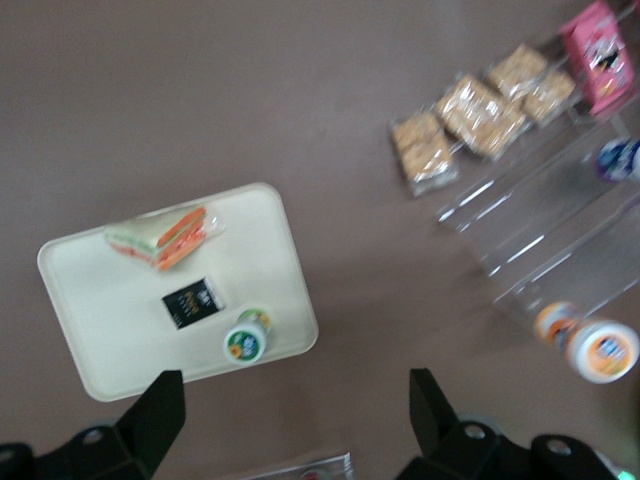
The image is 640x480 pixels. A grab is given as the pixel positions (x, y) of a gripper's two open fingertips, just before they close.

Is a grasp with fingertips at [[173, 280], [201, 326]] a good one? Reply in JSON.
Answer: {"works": true}

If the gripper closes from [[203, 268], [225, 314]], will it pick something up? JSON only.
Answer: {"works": false, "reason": "blocked"}

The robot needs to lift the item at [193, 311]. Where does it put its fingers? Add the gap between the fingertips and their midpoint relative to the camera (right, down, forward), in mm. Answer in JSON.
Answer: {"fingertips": [[189, 276], [203, 323]], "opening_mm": 75, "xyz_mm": [-194, 91, 586]}

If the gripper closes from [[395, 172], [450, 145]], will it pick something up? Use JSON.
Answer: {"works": true}

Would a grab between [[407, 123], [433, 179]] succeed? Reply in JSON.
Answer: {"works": false, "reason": "finger_hits_object"}

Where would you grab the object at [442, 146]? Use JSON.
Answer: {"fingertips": [[392, 162], [449, 142]]}

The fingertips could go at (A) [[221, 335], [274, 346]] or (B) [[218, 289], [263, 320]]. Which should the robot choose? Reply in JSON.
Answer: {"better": "A", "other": "finger_hits_object"}

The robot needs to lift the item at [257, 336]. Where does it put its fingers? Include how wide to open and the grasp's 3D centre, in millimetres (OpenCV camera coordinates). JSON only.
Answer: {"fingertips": [[224, 325], [271, 349]], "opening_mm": 76, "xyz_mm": [-108, 138, 548]}

